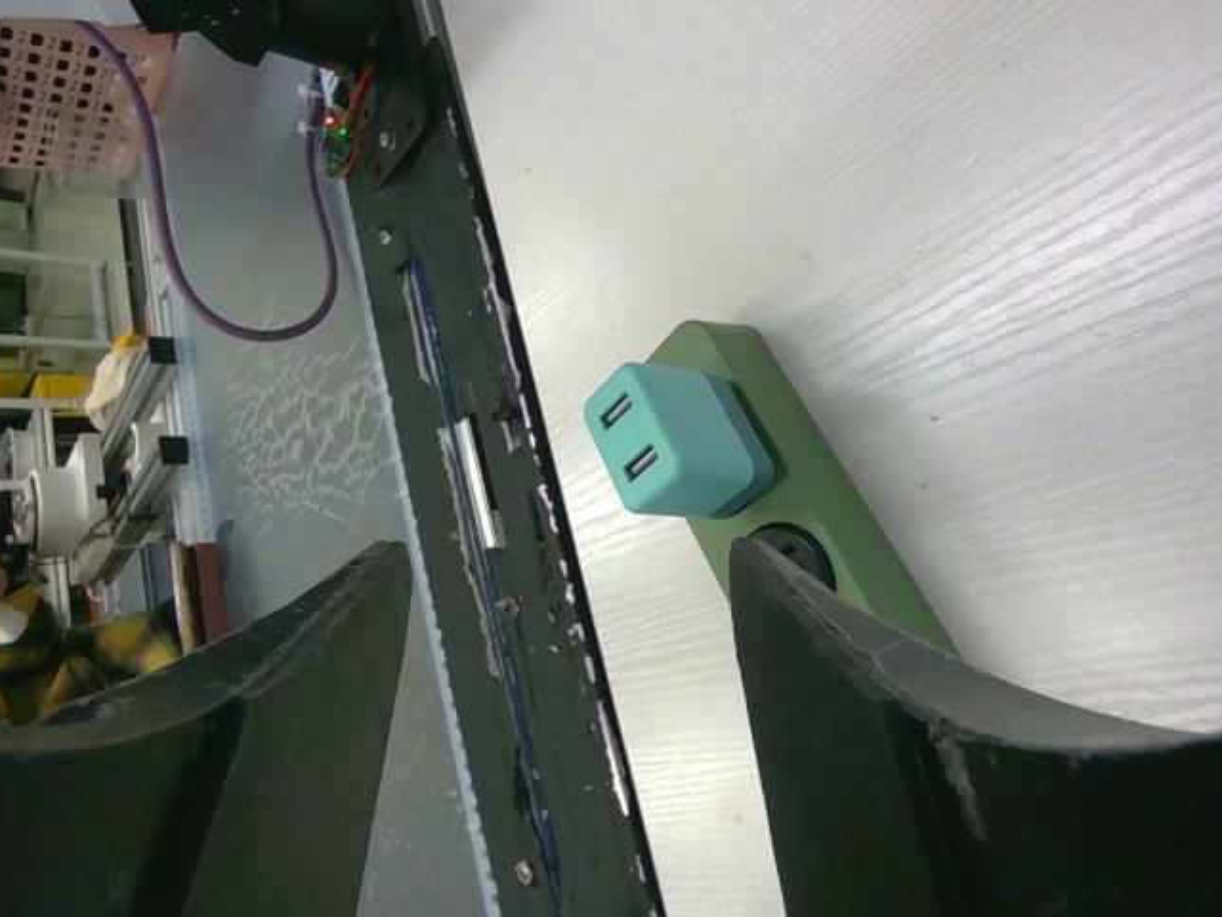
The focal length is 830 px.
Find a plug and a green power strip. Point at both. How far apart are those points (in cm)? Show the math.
Plug: at (688, 459), depth ~ 22.2 cm
Green power strip: at (812, 516), depth ~ 24.3 cm
Difference across the image ~ 4.3 cm
Depth difference = 24.3 - 22.2 = 2.1 cm
Total distance = sqrt(difference across the image**2 + depth difference**2) = sqrt(4.3**2 + 2.1**2) = 4.8 cm
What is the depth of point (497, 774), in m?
0.410
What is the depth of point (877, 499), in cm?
25.9
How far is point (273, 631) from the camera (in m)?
0.099
